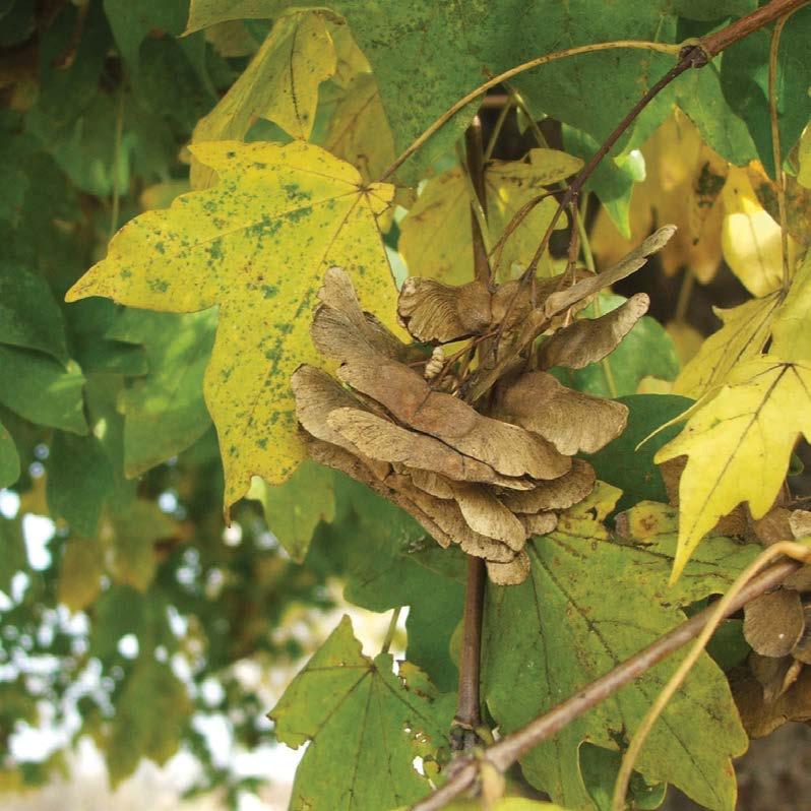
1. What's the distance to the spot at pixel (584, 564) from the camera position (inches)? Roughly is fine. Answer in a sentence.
Along the camera's viewing axis, the spot at pixel (584, 564) is 13 in out.
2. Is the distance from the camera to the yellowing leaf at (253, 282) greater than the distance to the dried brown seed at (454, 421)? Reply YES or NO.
YES.
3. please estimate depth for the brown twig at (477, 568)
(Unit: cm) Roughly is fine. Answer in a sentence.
The z-distance from the camera to the brown twig at (477, 568) is 35 cm.
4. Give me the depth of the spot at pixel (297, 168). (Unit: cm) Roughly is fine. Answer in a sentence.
The z-distance from the camera to the spot at pixel (297, 168) is 36 cm.
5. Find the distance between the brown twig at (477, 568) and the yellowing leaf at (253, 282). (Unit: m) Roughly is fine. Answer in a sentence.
The 3D distance between the brown twig at (477, 568) and the yellowing leaf at (253, 282) comes to 0.08 m.
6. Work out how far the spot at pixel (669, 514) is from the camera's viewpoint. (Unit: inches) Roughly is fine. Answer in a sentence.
The estimated depth of the spot at pixel (669, 514) from the camera is 13 in.
